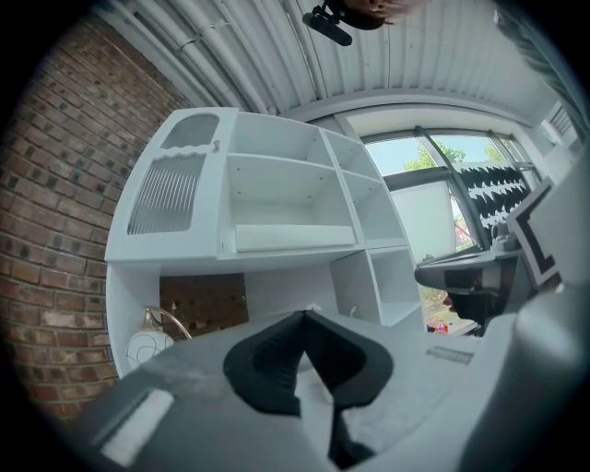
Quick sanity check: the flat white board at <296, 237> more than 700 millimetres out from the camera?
No

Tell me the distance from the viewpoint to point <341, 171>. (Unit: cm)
Its depth is about 50.5 centimetres.

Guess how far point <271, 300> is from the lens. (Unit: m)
0.893 metres.

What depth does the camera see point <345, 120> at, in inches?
It's 42.4 inches away.

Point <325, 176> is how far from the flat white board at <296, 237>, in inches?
Around 13.0 inches.

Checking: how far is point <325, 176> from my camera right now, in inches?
20.6 inches.

